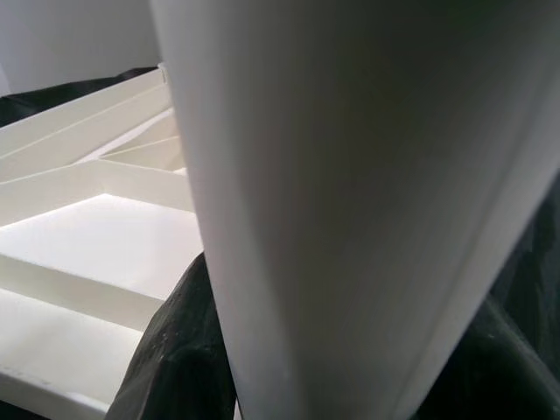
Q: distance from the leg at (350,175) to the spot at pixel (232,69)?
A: ~0.8 inches
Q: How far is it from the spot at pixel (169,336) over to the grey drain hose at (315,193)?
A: grey drain hose not visible
